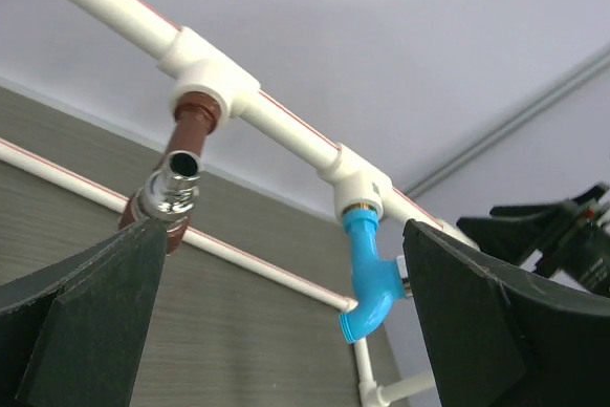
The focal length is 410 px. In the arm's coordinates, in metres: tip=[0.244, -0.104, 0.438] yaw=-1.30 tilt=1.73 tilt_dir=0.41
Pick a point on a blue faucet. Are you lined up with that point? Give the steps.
Blue faucet: at (368, 281)
Where the gripper would land if lowered straight down: below the picture
Error right in the picture ≈ 0.116 m
Error up in the picture ≈ 0.066 m
Picture right, in the arm's axes = (cos(yaw), sin(yaw)) = (cos(-1.30), sin(-1.30)) = (0.267, -0.964)
Picture up, in the arm's axes = (-sin(yaw), cos(yaw)) = (0.964, 0.267)
Move = error right × picture right + error up × picture up = 0.116 × (0.267, -0.964) + 0.066 × (0.964, 0.267) = (0.095, -0.094) m
New position = tip + move = (0.244, -0.104) + (0.095, -0.094) = (0.339, -0.198) m
Length of the move = √(0.095² + (-0.094)²) = 0.134 m
Lined up (within 0.02 m)? 0.134 ≥ 0.02, so no
